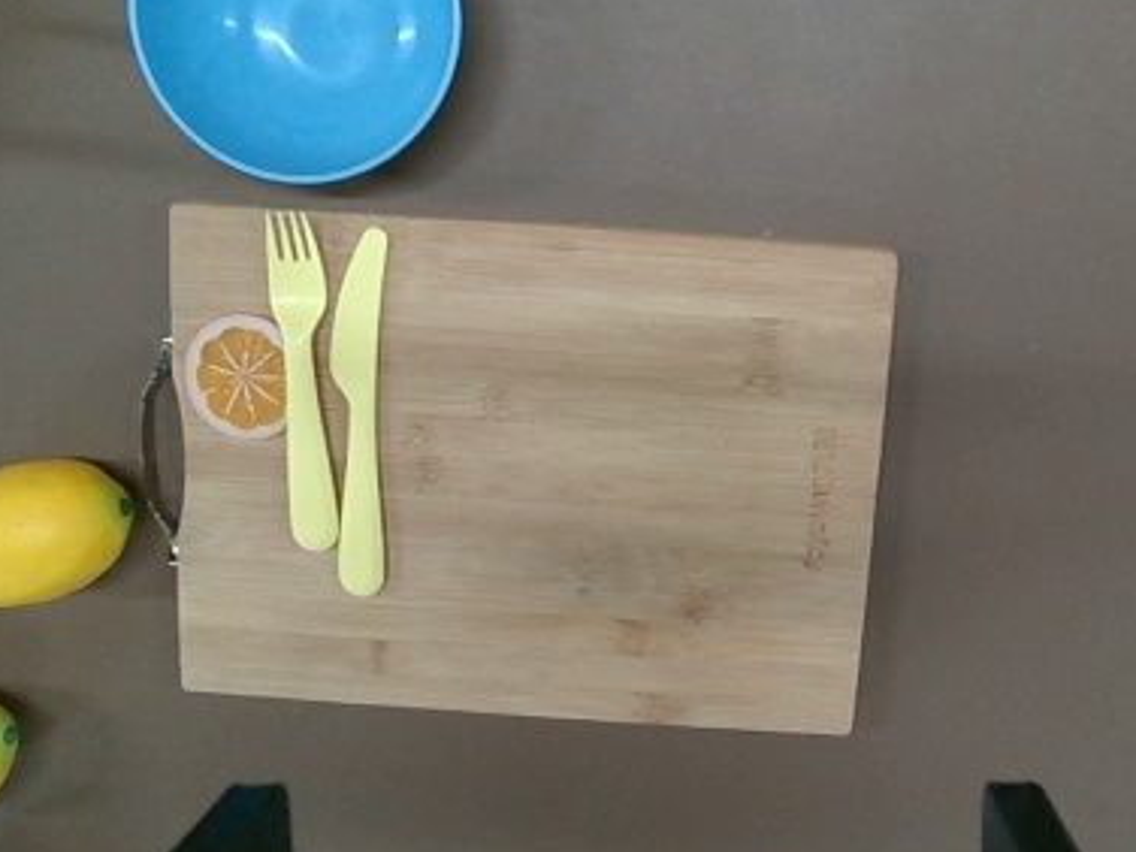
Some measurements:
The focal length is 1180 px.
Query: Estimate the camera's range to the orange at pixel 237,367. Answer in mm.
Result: 534 mm.
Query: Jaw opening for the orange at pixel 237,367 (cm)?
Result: 4.4 cm.
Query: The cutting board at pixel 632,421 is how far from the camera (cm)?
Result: 54.2 cm.
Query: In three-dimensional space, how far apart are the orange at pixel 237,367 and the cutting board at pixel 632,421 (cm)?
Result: 18.2 cm.
